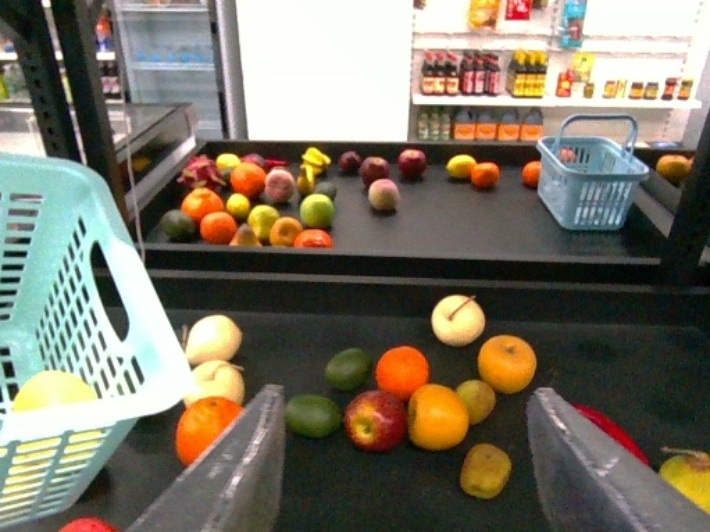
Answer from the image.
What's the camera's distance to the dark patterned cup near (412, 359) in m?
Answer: no dark patterned cup in view
